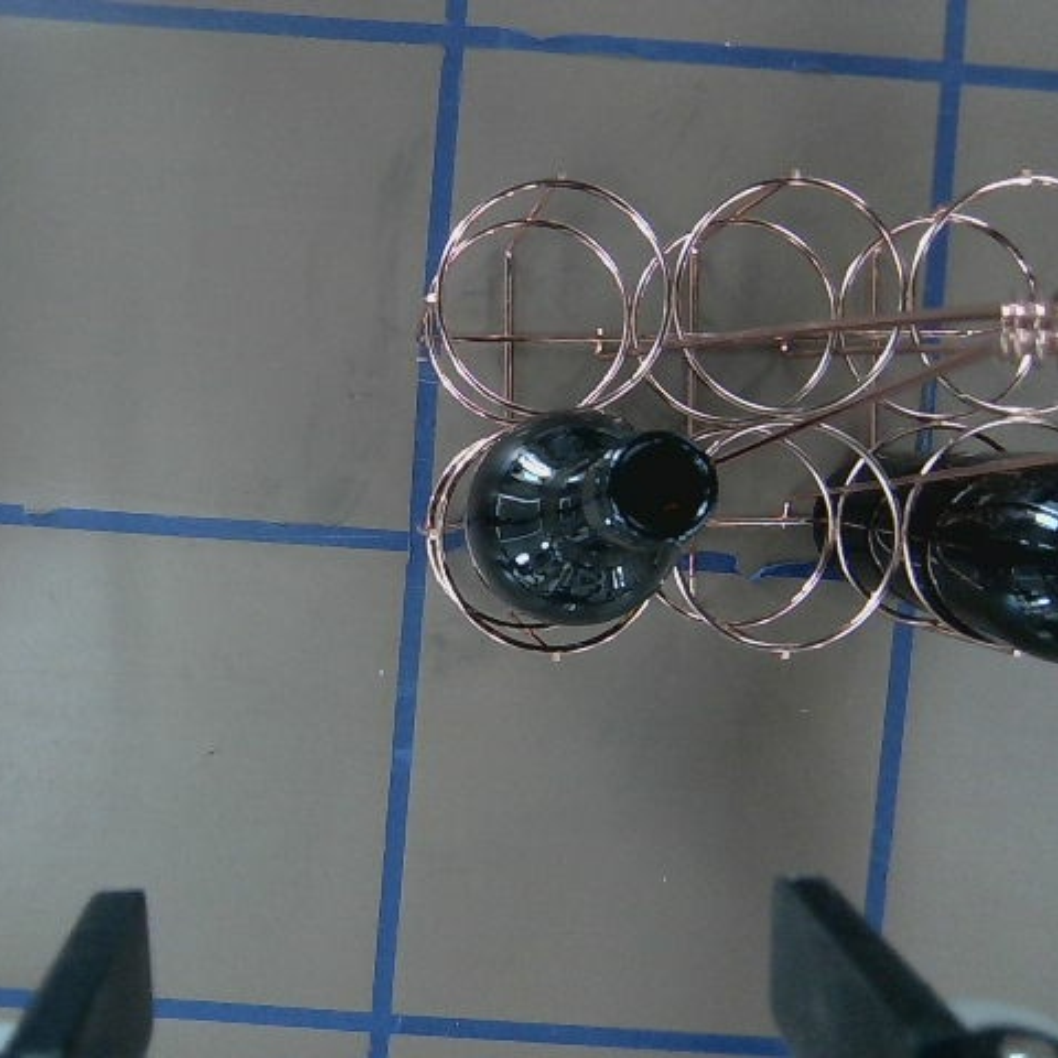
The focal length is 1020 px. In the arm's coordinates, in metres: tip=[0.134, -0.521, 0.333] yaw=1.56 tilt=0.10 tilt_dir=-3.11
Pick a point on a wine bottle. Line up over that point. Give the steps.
Wine bottle: at (585, 505)
Going straight down, the gripper lands at: (408, 650)
Offset right in the picture ≈ 0.042 m
Offset up in the picture ≈ 0.064 m
Picture right, in the arm's axes = (cos(yaw), sin(yaw)) = (cos(1.56), sin(1.56)) = (0.011, 1.000)
Picture up, in the arm's axes = (-sin(yaw), cos(yaw)) = (-1.000, 0.011)
Move = offset right × picture right + offset up × picture up = 0.042 × (0.011, 1.000) + 0.064 × (-1.000, 0.011) = (-0.064, 0.043) m
Goal = tip + move = (0.134, -0.521) + (-0.064, 0.043) = (0.070, -0.478) m
Distance to move = √((-0.064)² + 0.043²) = 0.077 m
Lined up before the move (within 0.02 m)? 0.077 ≥ 0.02, so no
